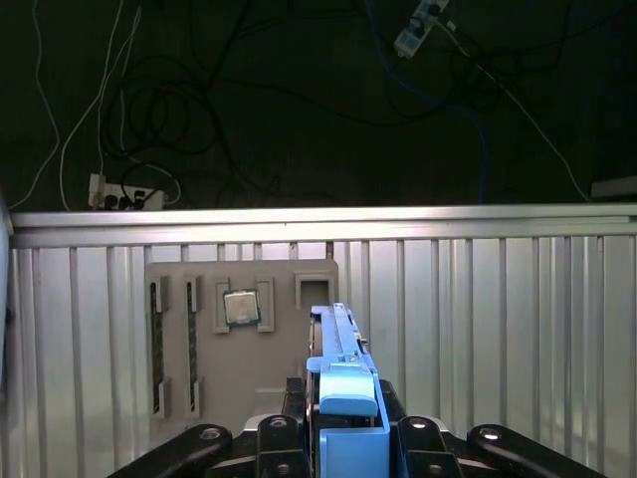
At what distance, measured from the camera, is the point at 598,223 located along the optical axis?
459 millimetres

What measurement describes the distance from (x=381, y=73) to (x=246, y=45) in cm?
44.6

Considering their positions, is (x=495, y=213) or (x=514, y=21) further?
(x=514, y=21)

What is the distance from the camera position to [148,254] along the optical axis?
0.430 metres

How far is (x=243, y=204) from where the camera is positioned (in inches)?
49.88

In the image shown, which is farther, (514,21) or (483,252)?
(514,21)

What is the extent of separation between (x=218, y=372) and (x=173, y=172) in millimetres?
974

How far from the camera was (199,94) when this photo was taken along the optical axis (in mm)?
1253

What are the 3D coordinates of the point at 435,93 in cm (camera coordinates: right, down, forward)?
(38.6, -49.9, 129.3)

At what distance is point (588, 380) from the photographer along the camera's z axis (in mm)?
464

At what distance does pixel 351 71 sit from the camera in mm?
1276

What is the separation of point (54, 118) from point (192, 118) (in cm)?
43.7

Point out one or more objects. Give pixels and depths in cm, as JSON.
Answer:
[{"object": "grey parts tray", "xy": [240, 340], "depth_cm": 42.6}, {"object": "chip", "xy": [240, 308], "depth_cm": 41.5}, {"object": "disk", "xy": [343, 373], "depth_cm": 13.4}, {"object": "ribbed metal table", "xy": [478, 319], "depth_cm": 45.4}]

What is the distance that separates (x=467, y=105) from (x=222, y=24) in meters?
0.839

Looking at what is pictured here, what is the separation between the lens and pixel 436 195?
4.282ft

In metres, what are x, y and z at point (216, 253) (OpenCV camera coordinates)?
(-0.112, 0.010, 0.432)

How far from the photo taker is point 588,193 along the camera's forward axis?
1335mm
